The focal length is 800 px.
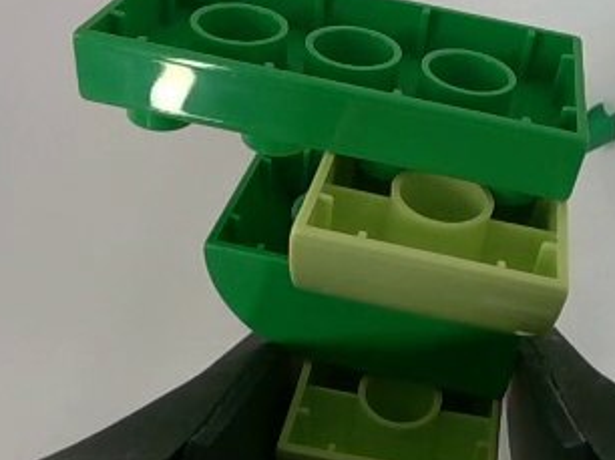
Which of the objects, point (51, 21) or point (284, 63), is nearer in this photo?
point (284, 63)

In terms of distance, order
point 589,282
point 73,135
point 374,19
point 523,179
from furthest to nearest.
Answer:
point 73,135 > point 589,282 > point 374,19 > point 523,179

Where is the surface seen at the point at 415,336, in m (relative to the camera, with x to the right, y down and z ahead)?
(0.015, 0.015, 0.108)

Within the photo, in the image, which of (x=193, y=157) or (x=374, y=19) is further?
(x=193, y=157)

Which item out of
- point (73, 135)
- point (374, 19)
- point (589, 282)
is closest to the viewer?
point (374, 19)

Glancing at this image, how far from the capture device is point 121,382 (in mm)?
759

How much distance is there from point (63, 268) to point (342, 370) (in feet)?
2.259

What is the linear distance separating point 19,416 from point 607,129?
55.9 cm

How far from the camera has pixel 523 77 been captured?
118 millimetres

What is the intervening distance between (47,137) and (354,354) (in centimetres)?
72.6

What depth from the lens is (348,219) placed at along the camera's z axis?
0.102 m

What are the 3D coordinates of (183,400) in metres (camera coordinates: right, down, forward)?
(-0.015, 0.021, 0.100)

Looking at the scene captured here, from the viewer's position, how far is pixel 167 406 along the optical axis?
0.098 meters

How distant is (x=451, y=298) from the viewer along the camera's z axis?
0.099 m

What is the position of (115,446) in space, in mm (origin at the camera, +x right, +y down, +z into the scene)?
(-19, 22, 87)

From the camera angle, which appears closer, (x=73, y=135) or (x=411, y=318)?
(x=411, y=318)

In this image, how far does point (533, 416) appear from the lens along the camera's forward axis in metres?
0.091

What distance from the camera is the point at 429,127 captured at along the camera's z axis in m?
0.096

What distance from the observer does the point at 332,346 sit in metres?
0.115

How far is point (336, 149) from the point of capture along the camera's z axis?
101mm

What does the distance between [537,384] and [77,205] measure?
0.728 meters
